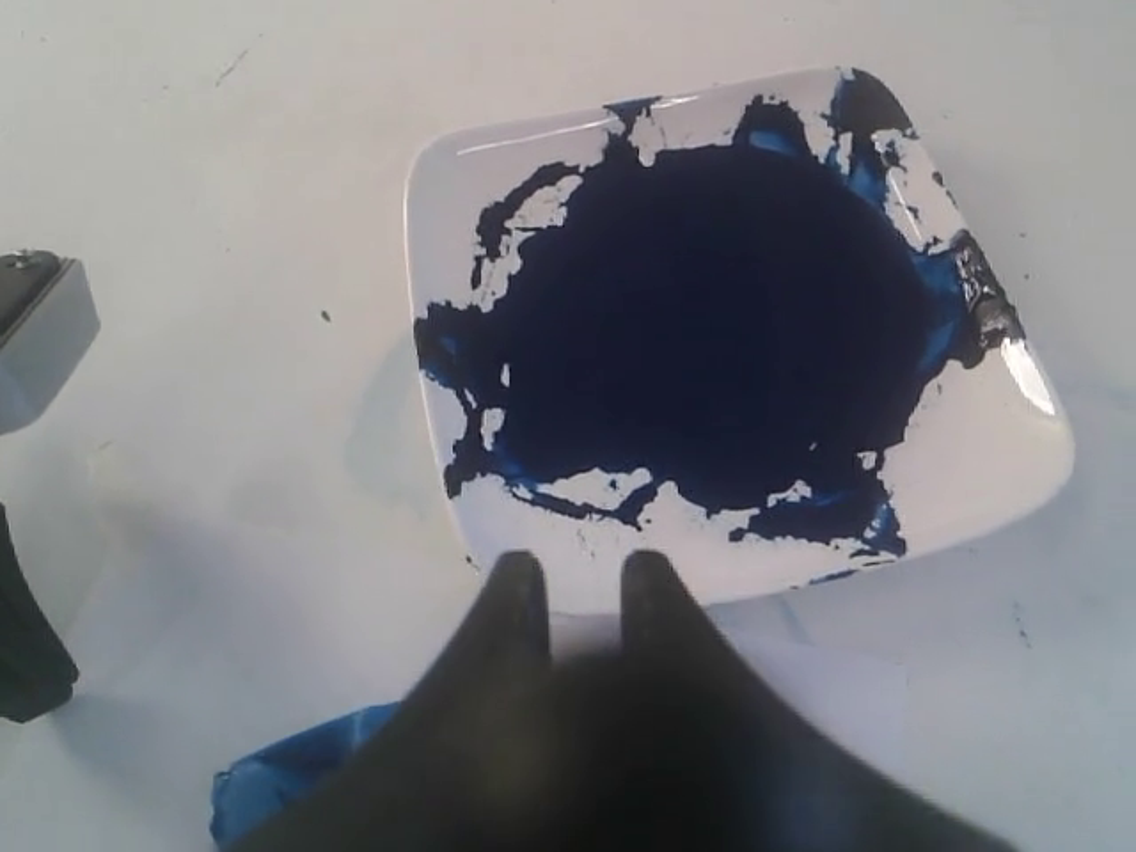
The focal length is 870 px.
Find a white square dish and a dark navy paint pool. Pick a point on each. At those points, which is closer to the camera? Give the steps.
White square dish: at (1003, 462), depth ≈ 32.7 cm
Dark navy paint pool: at (710, 339), depth ≈ 37.3 cm
Depths: 32.7 < 37.3
Closer to the camera: white square dish
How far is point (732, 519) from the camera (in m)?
0.33
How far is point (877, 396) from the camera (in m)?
0.36
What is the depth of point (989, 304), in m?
0.36
